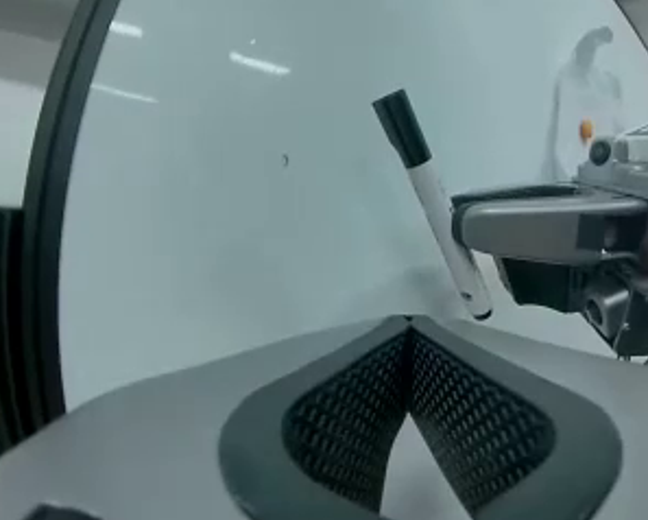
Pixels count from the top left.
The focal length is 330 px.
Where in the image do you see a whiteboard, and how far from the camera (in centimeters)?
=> (276,73), 17 cm
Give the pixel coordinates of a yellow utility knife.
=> This photo doesn't show any yellow utility knife.
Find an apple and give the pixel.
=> I can't answer that: there isn't an apple in the photo.
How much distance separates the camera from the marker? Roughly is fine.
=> ~17 cm
